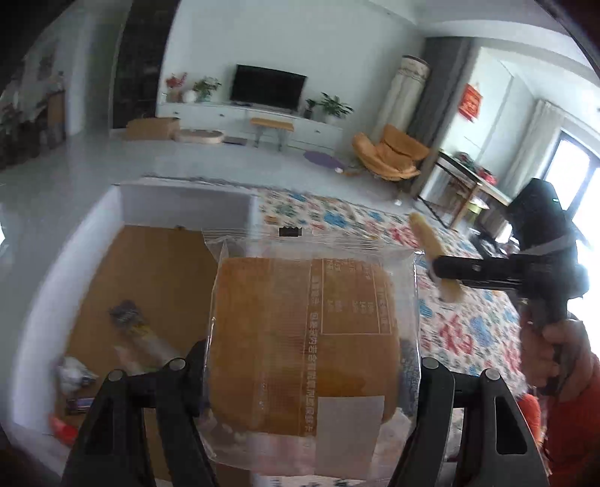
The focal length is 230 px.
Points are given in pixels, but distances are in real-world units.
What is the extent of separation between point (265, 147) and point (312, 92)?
0.915 meters

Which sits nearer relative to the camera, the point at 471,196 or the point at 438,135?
the point at 471,196

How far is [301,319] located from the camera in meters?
0.078

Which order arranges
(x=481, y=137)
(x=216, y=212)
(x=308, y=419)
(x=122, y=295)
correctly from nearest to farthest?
(x=308, y=419), (x=122, y=295), (x=216, y=212), (x=481, y=137)

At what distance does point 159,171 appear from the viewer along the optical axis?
4.905 ft

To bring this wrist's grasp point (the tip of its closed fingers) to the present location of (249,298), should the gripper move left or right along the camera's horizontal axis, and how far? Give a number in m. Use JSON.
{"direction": "left", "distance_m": 0.020}

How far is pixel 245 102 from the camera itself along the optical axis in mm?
2220

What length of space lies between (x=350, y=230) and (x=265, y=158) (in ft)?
6.039

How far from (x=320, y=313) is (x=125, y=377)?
0.082 meters

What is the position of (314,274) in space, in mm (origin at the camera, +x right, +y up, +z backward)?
(4, -7, -88)

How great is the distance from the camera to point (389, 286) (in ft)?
0.283

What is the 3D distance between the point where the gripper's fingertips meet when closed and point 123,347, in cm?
22.7

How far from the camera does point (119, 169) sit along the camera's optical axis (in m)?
1.399

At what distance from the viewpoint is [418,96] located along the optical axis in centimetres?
201.8

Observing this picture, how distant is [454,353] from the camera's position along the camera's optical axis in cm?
32.0

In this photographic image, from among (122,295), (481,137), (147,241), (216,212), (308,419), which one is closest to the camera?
(308,419)

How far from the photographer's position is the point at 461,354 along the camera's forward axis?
1.049 feet

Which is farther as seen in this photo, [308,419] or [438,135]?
[438,135]

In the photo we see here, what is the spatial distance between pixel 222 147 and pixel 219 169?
0.583 meters

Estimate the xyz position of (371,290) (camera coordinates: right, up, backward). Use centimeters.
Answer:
(2.6, -1.2, -8.4)

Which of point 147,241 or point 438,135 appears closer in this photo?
point 147,241

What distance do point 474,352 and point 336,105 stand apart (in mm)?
2826

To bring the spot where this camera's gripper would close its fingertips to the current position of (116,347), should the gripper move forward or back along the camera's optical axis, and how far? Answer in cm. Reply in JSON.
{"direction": "forward", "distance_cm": 5.8}

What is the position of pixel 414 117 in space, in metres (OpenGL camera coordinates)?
(1.357, 1.715, -2.194)

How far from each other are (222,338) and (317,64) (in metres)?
2.996

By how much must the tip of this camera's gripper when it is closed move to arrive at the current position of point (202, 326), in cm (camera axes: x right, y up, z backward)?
(-12.1, -4.8, -11.9)

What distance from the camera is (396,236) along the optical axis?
548 millimetres
